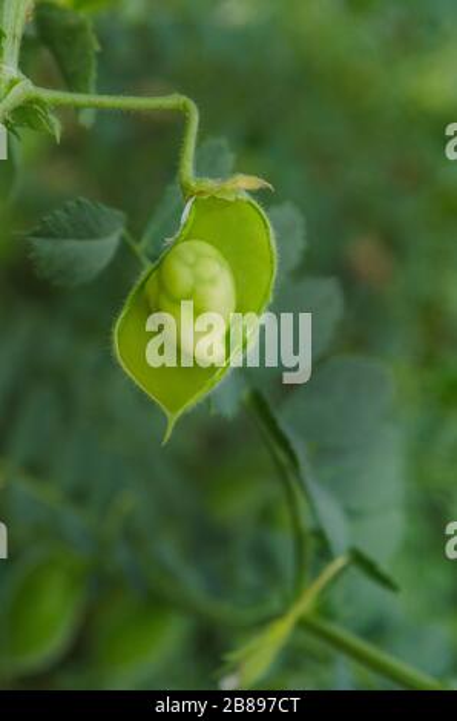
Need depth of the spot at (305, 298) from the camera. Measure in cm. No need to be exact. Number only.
25
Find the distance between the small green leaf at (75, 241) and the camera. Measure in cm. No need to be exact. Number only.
20
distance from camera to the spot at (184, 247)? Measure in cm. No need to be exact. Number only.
19
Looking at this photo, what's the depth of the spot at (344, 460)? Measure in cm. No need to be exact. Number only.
28
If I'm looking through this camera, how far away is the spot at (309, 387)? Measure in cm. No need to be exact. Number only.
26
